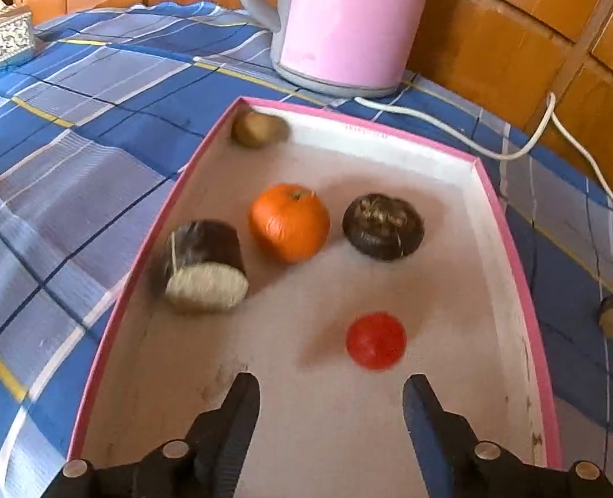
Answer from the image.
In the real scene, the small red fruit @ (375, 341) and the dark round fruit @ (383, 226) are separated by 6.7 cm, point to point.
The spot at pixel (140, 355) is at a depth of 13.3 cm.
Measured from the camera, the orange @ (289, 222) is 15.8 cm away.
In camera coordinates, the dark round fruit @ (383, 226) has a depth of 18.0 cm.
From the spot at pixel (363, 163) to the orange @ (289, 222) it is 11.6 cm.
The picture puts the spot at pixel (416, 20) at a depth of 28.8 cm.
